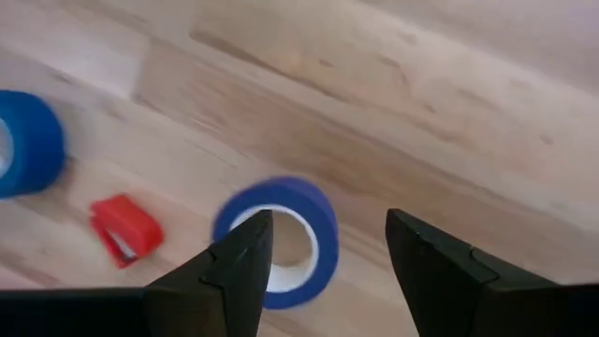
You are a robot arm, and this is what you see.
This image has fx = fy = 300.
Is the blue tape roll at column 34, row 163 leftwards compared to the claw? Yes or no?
Yes.
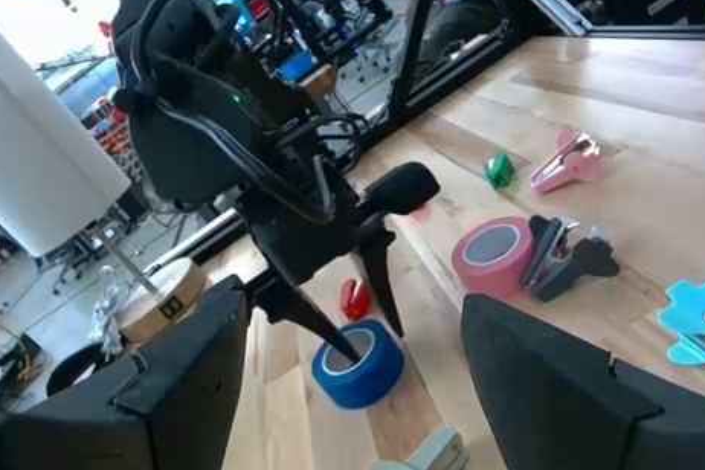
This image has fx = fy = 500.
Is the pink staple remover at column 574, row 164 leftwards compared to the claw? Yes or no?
No.
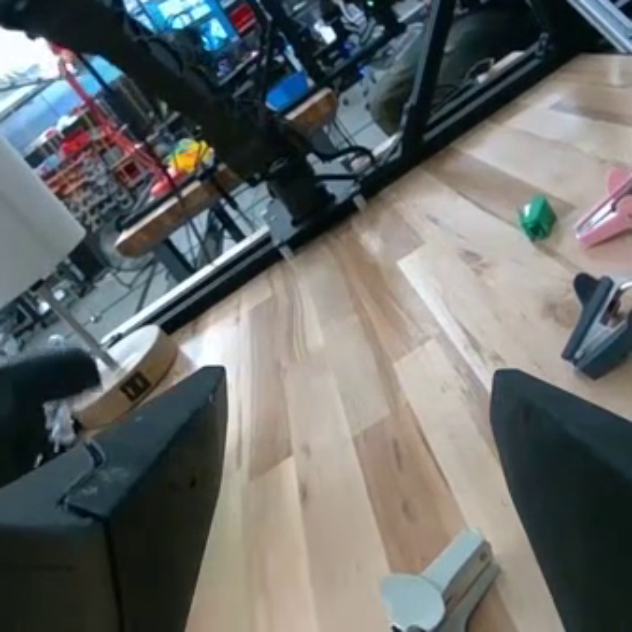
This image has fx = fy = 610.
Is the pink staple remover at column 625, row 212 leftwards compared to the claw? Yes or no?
No.
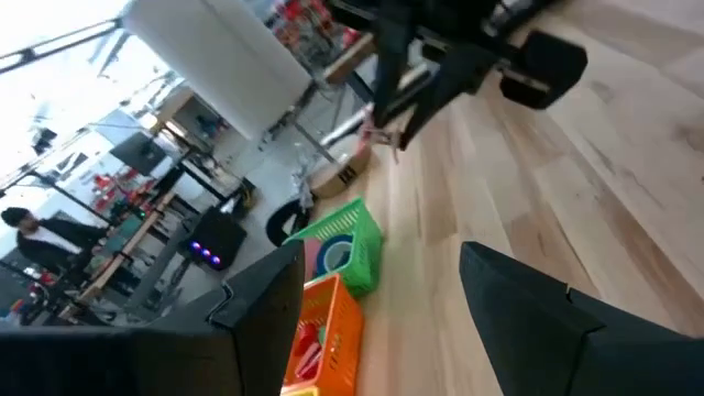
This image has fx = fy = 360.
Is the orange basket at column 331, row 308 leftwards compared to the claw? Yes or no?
Yes.
